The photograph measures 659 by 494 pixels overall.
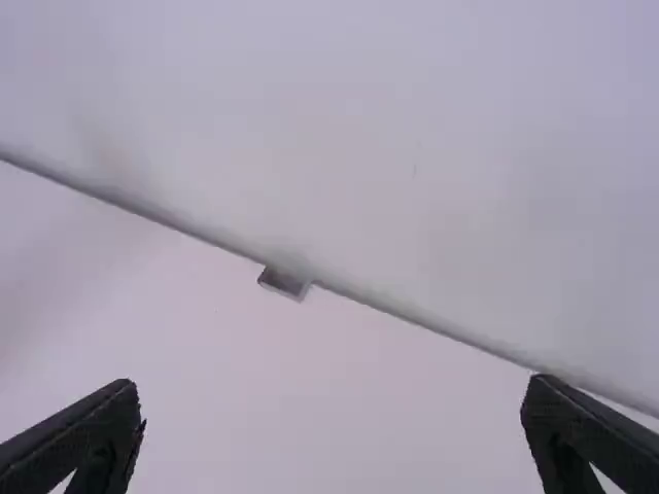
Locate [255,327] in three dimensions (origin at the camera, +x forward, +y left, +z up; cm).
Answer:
(47.6, 8.8, -8.9)

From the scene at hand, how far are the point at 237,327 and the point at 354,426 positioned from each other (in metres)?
0.17

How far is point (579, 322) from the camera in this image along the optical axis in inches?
16.39

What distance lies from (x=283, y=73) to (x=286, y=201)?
0.487 feet

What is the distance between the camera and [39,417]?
0.39m

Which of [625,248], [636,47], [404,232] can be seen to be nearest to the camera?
[636,47]

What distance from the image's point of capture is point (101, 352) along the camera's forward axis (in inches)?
17.31

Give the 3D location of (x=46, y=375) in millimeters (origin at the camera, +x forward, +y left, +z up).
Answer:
(420, 298, -130)

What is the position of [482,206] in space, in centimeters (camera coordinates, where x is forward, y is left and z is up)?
(37.1, -13.9, 4.2)

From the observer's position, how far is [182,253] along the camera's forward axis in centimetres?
53.6

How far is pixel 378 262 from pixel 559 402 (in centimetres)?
39.8

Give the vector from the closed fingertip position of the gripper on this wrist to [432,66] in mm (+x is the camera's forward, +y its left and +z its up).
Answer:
(212, -77, 176)

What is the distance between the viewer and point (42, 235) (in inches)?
21.13

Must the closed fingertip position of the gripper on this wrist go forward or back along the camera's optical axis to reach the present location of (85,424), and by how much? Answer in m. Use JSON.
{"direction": "back", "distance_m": 0.020}

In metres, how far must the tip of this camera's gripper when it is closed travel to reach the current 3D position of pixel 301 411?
0.35

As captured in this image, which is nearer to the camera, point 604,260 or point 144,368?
point 604,260

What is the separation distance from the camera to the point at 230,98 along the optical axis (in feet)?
1.32

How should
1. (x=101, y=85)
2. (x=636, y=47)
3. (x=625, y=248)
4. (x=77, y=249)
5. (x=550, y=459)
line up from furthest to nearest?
(x=77, y=249) > (x=101, y=85) > (x=625, y=248) > (x=636, y=47) > (x=550, y=459)

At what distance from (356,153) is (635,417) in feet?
1.39

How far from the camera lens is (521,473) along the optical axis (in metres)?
0.40

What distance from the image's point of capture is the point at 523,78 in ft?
0.94

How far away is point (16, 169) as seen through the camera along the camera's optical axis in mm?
612

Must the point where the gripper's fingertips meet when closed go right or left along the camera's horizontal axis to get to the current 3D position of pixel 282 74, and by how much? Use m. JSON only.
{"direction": "left", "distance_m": 0.044}

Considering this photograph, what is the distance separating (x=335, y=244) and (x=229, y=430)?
0.759 ft

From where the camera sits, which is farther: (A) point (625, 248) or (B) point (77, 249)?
(B) point (77, 249)

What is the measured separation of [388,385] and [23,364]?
0.39 metres
